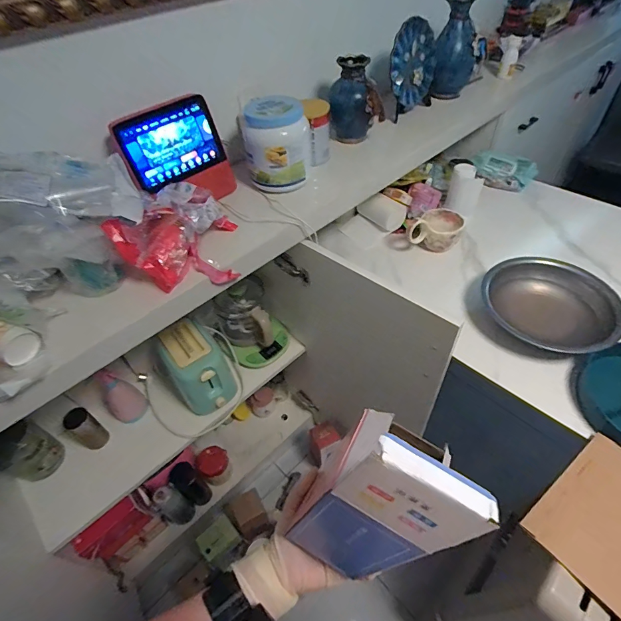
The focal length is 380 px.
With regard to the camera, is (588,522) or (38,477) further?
(38,477)

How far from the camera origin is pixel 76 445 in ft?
3.253

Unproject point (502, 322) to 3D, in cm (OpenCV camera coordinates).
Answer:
(42.9, 2.7, 84.3)

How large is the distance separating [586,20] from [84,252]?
2.531 meters

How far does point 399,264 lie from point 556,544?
690 millimetres

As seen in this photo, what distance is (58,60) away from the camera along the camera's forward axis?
0.673 m

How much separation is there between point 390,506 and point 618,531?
58.3cm

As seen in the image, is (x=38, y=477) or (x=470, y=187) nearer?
(x=38, y=477)

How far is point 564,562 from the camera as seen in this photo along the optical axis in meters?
0.568

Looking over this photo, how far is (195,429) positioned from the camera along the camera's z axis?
104.8 centimetres

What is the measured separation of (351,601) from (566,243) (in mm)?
2223

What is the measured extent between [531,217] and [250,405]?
3.940 ft

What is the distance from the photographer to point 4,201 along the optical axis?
57.5 cm

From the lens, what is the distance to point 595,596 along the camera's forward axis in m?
0.540

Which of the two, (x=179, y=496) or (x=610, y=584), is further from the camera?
(x=179, y=496)

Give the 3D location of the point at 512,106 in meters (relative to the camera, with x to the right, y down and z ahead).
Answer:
(0.718, -0.725, 1.343)

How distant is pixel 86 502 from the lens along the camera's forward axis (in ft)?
3.081

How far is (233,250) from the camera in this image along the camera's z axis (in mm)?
727

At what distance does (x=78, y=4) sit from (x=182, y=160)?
0.923ft

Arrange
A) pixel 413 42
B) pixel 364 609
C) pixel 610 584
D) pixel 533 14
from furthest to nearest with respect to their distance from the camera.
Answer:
pixel 364 609 > pixel 533 14 > pixel 413 42 > pixel 610 584

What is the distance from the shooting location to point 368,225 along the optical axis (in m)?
1.122

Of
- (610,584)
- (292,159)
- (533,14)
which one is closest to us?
(610,584)

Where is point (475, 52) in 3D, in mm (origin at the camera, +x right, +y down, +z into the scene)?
(489, -768, 1126)
